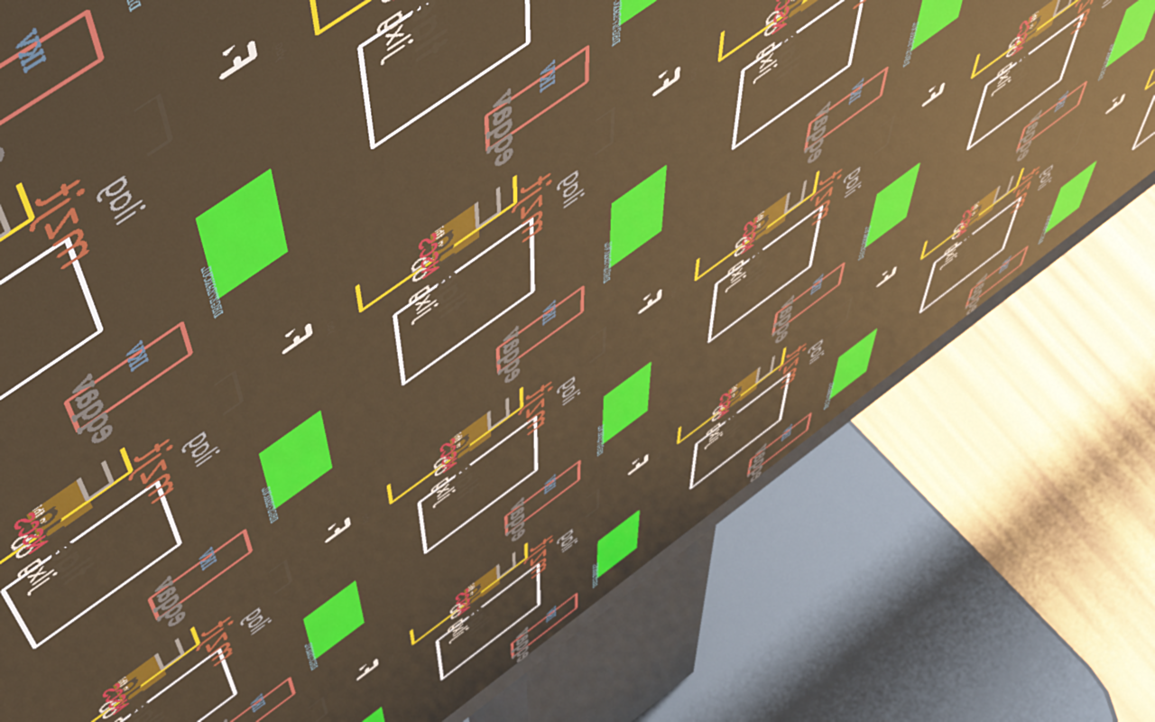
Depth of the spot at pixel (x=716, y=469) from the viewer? 45.8 centimetres from the camera.
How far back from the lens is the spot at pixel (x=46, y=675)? About 31.9 centimetres.
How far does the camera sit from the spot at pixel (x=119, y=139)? 23.7 centimetres or so.
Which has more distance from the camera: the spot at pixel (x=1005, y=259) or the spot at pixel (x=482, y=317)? The spot at pixel (x=1005, y=259).
